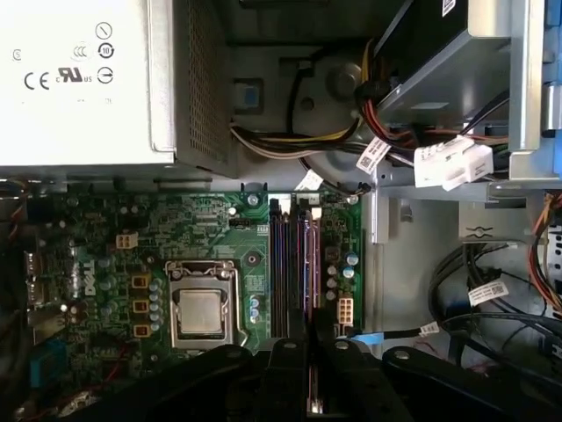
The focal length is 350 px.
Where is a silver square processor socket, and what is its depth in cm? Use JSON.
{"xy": [199, 316], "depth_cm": 25.5}
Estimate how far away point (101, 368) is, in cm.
26.2
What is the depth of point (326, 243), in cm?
25.6
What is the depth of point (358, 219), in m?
0.256
